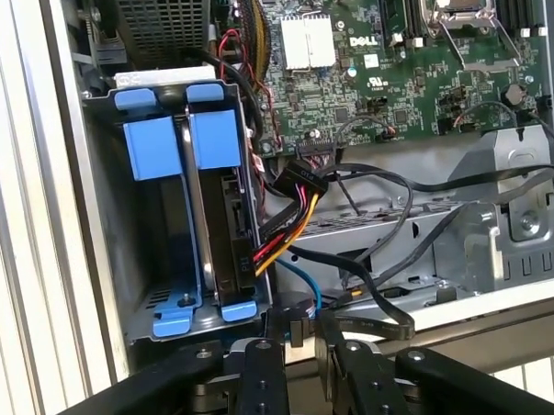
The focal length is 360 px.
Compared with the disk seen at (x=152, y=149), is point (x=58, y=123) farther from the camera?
yes
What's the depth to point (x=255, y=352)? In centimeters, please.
10.6 cm
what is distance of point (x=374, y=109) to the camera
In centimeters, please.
33.1 cm
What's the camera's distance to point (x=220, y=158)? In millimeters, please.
171 mm
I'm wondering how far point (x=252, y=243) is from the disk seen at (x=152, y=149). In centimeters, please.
6.3 cm
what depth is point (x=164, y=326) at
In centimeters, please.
16.1 cm
